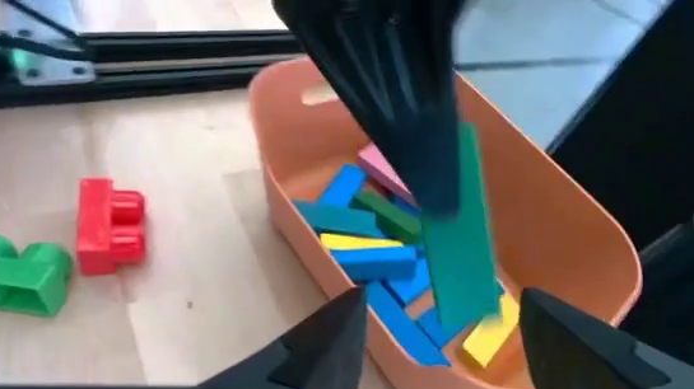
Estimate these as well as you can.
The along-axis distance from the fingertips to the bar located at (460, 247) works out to 4 centimetres.
